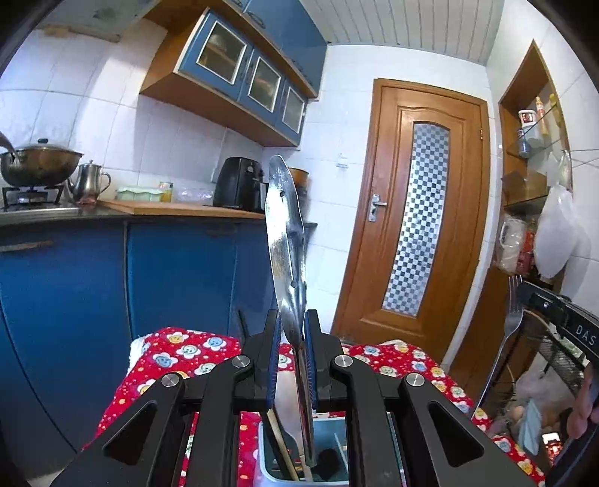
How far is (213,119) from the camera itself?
3.618ft

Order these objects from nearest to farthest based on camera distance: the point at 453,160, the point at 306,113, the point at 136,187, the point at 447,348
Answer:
the point at 136,187 < the point at 453,160 < the point at 447,348 < the point at 306,113

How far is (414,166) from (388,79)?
71.9 centimetres

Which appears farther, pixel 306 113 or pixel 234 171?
pixel 306 113

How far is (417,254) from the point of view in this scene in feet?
4.32

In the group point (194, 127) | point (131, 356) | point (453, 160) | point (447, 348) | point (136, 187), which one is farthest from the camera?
point (447, 348)

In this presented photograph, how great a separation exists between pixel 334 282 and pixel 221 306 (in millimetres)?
883

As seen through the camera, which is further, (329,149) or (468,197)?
(329,149)

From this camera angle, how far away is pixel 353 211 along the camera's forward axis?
1.46 meters

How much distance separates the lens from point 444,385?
1.072 ft

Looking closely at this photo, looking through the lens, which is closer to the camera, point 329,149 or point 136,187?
point 136,187

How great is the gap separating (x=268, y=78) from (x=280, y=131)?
357 mm

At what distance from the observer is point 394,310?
1.41 meters

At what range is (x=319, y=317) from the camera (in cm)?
162.8

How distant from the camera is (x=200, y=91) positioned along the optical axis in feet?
2.45

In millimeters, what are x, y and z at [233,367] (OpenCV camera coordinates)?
(-22, 40, 74)

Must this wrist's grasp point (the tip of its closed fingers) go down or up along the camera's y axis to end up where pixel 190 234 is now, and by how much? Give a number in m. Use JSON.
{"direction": "up", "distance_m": 0.104}

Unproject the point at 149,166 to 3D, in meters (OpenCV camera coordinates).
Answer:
(-0.693, -0.435, 0.892)

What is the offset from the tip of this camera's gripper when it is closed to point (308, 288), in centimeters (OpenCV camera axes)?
(10.2, 19.0, 150.9)

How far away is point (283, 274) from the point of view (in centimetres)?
11.6

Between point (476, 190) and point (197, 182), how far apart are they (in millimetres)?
1713

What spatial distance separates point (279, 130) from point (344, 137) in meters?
0.46

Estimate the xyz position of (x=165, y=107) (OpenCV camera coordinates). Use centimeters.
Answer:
(-64.3, -74.4, 84.1)

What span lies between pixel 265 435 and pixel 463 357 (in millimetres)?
1489

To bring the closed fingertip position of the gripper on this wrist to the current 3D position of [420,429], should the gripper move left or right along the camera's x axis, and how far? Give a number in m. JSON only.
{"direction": "right", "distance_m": 0.036}

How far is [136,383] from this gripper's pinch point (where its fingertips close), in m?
0.28

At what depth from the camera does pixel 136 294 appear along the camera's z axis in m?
0.52
